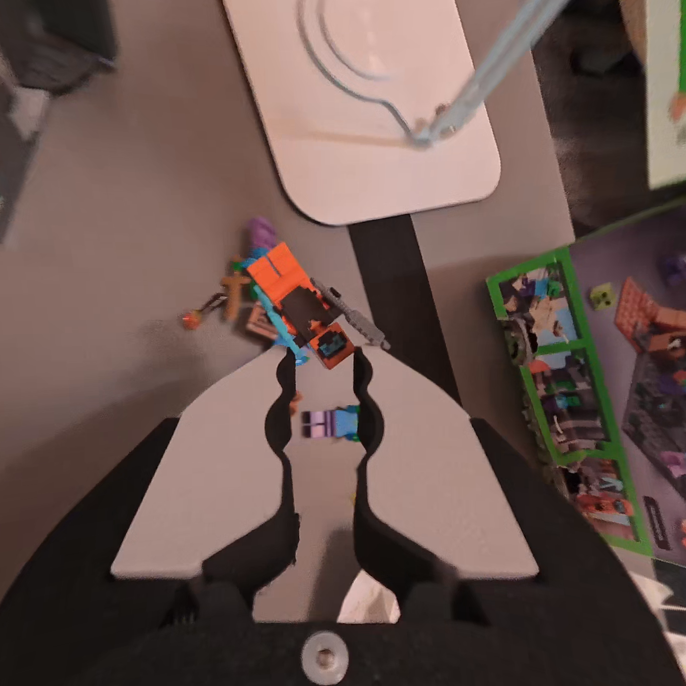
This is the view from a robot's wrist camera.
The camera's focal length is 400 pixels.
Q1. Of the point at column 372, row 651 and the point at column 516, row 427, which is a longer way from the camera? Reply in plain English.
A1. Of the point at column 372, row 651 and the point at column 516, row 427, the more remote from the camera is the point at column 516, row 427.

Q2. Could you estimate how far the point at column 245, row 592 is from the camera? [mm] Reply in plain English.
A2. The distance between the lens and the point at column 245, row 592 is 69mm.

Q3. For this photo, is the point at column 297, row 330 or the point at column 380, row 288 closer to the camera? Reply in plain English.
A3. Of the point at column 297, row 330 and the point at column 380, row 288, nearest the camera position is the point at column 297, row 330.

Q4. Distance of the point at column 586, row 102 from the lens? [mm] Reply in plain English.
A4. The camera is separated from the point at column 586, row 102 by 1499mm.

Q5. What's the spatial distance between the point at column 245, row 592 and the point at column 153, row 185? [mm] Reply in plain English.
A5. Measured in 3D, the distance from the point at column 245, row 592 to the point at column 153, row 185 is 210mm.

